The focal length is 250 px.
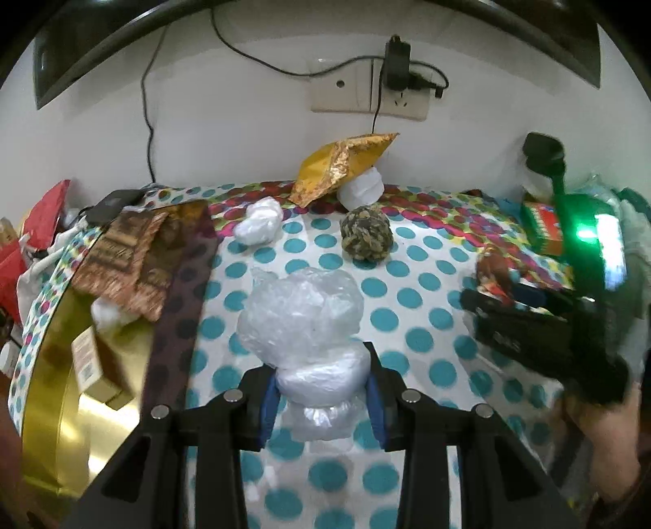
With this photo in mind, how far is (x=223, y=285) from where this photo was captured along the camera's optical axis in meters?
0.232

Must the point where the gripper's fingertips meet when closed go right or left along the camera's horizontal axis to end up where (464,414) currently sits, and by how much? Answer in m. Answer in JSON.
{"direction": "right", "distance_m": 0.049}

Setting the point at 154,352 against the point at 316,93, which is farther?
the point at 316,93

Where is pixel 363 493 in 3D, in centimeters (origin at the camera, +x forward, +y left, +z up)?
(11.3, -2.7, -13.4)

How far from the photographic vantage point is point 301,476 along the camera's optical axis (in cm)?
12.2

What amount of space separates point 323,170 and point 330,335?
25.1 centimetres

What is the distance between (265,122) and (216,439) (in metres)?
0.387

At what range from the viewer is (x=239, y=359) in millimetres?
180

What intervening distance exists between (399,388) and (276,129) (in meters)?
0.373

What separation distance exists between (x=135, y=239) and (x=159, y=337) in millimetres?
99

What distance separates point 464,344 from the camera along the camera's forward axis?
18.4cm

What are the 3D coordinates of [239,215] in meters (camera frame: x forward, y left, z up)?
(0.316, 0.109, 0.088)

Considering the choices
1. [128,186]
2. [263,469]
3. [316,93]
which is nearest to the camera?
[263,469]

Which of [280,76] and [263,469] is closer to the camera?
[263,469]

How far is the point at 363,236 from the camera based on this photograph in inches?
8.76

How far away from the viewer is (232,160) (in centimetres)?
35.9

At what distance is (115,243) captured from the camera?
0.525 feet

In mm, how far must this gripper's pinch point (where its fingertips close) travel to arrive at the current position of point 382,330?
85

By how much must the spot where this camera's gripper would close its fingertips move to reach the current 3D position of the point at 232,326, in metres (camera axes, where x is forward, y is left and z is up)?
(0.071, 0.075, -0.004)

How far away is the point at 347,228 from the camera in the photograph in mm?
234

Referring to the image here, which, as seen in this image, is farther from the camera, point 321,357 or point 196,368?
point 196,368

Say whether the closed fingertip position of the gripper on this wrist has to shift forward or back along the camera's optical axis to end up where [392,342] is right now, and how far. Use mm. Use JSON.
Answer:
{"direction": "forward", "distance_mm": 60}

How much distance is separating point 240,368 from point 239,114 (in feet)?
1.145

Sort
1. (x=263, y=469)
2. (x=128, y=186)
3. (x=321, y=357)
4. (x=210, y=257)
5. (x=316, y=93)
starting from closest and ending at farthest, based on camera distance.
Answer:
(x=321, y=357) < (x=263, y=469) < (x=210, y=257) < (x=316, y=93) < (x=128, y=186)

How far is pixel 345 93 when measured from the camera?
0.901 feet

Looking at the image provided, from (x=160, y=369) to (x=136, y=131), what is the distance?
1.434 feet

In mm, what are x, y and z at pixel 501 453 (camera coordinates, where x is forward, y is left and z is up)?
(45, -53, -51)
